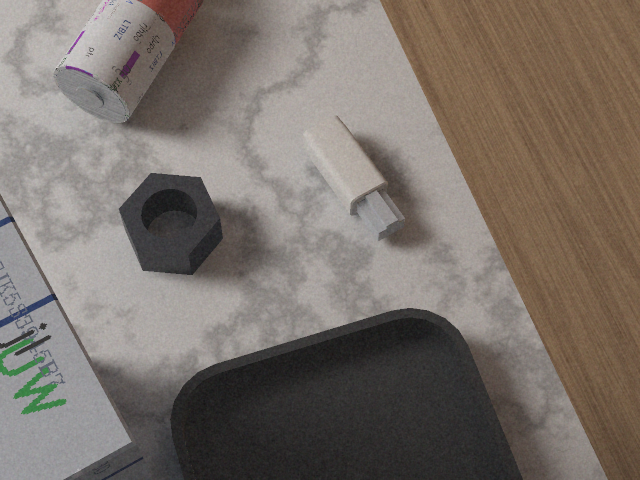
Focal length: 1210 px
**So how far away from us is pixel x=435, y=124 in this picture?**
476 millimetres

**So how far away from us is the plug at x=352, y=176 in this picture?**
450 millimetres

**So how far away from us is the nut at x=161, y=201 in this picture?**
450 millimetres

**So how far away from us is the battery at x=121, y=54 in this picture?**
452 millimetres

